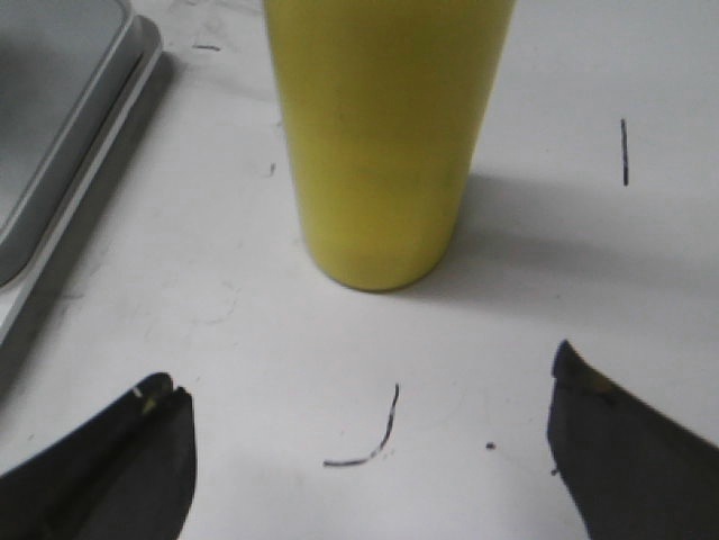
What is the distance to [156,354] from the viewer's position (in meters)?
0.207

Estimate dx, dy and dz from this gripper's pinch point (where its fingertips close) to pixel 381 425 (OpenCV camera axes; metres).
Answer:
(0.006, 0.027, 0.078)

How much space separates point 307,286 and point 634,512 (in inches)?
6.04

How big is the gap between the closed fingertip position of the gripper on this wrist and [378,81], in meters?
0.073

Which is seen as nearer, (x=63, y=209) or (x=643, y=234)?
(x=63, y=209)

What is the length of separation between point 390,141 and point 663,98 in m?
0.194

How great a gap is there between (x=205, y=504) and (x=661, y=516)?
14.6cm

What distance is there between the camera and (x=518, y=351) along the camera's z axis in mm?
208

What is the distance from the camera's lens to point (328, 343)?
0.210 metres

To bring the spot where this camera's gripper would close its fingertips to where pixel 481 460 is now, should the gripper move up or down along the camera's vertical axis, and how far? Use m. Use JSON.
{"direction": "down", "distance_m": 0.037}

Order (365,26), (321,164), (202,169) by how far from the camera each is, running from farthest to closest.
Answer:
1. (202,169)
2. (321,164)
3. (365,26)

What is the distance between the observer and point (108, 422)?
0.298ft

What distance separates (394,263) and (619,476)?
124 mm

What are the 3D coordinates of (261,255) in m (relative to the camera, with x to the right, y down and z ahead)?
(-0.039, 0.000, 0.229)

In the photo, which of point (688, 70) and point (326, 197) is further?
point (688, 70)

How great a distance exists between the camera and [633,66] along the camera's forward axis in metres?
0.282

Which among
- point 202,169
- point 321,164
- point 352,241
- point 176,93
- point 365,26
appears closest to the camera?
point 365,26

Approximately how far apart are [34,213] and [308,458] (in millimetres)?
131

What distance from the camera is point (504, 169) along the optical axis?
0.822ft

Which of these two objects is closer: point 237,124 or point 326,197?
point 326,197

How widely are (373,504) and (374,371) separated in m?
0.044

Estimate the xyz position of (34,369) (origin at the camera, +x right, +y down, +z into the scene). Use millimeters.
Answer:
(-117, 41, 203)

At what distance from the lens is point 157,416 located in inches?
3.92

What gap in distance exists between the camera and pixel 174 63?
284 mm

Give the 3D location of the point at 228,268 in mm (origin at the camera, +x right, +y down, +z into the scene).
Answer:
(-52, 5, 226)

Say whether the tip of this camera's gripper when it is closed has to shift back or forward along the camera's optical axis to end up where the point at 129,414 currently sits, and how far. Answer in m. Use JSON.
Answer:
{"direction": "back", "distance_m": 0.023}

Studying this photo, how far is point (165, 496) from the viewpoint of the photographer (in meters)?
0.103
